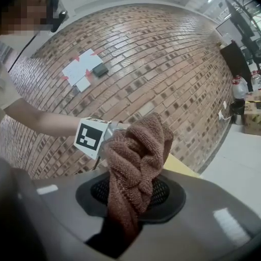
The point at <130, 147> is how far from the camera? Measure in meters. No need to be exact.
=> 0.07 m
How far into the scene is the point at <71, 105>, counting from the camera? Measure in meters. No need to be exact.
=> 0.47 m
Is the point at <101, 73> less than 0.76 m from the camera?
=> yes
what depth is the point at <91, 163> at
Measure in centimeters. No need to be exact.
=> 54 cm
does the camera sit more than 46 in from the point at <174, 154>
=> no
